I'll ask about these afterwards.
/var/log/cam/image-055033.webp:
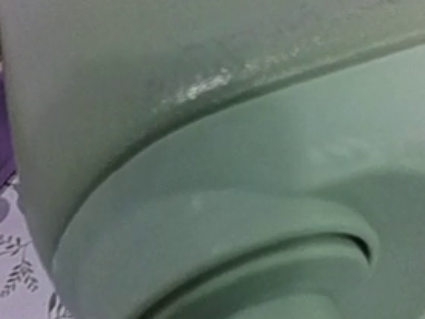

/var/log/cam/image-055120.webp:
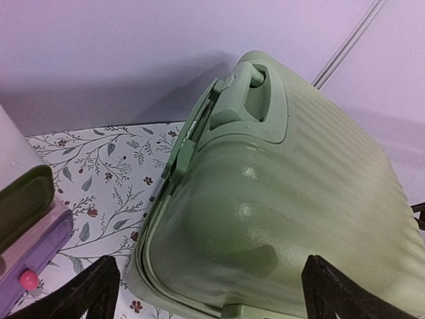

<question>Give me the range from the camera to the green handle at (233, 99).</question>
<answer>Roughly 8.0 in from the viewpoint.</answer>
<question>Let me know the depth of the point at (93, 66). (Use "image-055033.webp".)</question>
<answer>Close to 2.9 in.</answer>
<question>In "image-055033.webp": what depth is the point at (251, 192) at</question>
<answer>Somewhere near 2.6 in.</answer>
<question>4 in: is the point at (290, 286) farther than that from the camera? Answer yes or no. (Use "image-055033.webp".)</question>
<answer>no</answer>
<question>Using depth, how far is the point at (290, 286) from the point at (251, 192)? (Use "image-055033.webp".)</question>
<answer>Looks like 0.5 in.</answer>
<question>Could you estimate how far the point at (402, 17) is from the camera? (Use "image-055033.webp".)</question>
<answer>Maybe 2.9 in.</answer>
